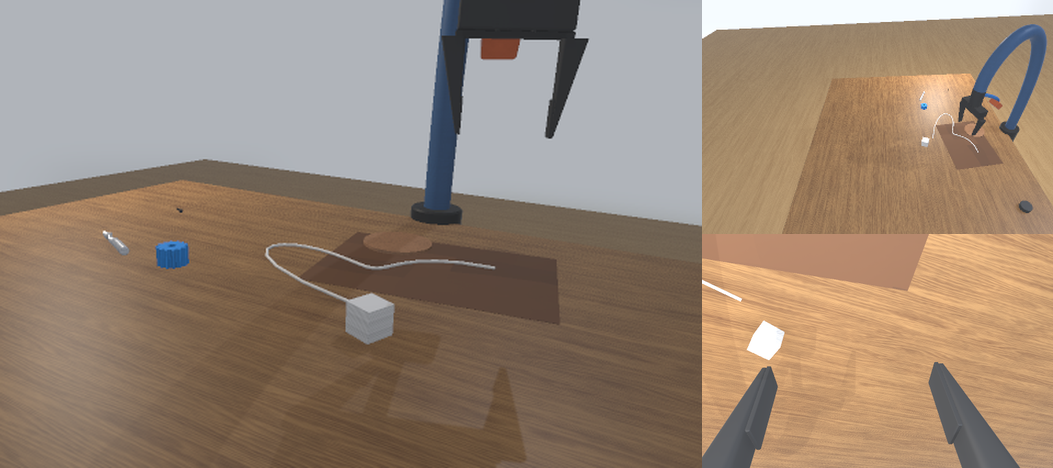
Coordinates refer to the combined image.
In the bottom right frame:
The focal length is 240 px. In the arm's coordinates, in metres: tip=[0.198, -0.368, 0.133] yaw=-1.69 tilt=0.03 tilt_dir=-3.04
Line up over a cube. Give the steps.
Cube: pixel (766, 340)
Spot straight below the gripper: (848, 249)
Error right in the picture ~ -0.109 m
Error up in the picture ~ -0.101 m
Picture right, in the arm's axes = (cos(yaw), sin(yaw)) = (cos(-1.69), sin(-1.69)) = (-0.119, -0.993)
Picture up, in the arm's axes = (-sin(yaw), cos(yaw)) = (0.993, -0.119)
Move = error right * picture right + error up * picture up = -0.109 * (-0.119, -0.993) + (-0.101) * (0.993, -0.119) = (-0.087, 0.120) m
Target = tip + move = (0.198, -0.368) + (-0.087, 0.120) = (0.111, -0.248) m
Distance to move = sqrt((-0.087)**2 + 0.120**2) = 0.148 m
Lined up to begin with (within 0.02 m)? 0.148 >= 0.02, so no
